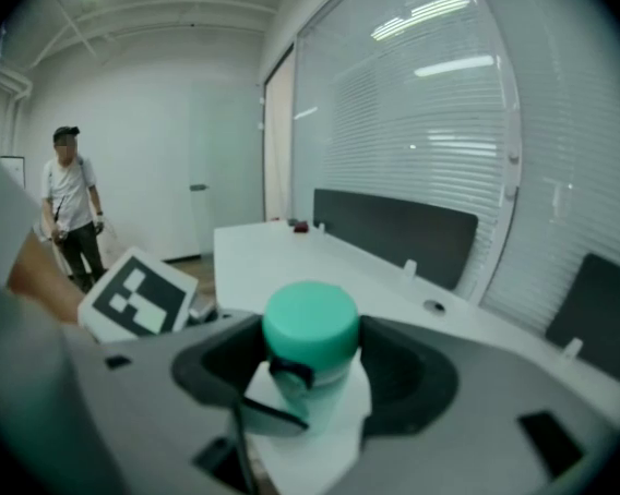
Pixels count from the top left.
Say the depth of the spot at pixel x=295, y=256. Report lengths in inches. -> About 26.1 inches.
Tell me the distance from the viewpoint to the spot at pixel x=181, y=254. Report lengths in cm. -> About 187.4 centimeters.
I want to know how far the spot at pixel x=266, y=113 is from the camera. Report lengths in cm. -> About 172.9 centimeters.
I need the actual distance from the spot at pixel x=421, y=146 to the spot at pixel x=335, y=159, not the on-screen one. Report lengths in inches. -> About 18.0 inches.
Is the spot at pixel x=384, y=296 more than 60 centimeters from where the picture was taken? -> Nope.
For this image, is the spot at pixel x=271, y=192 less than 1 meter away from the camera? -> Nope.
